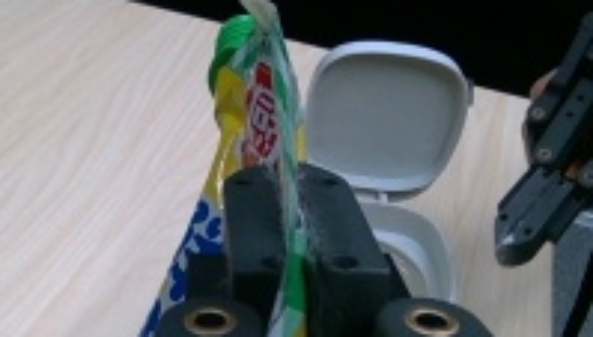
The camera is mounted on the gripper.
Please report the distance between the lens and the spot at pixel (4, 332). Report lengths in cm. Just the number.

35.8

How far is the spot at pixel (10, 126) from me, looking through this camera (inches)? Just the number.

19.8

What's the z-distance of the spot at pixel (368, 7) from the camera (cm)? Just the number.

157.7

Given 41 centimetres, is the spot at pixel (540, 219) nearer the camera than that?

Yes.

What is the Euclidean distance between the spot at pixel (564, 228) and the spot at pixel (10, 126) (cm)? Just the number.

40.9

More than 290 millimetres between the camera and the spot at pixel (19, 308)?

Yes.

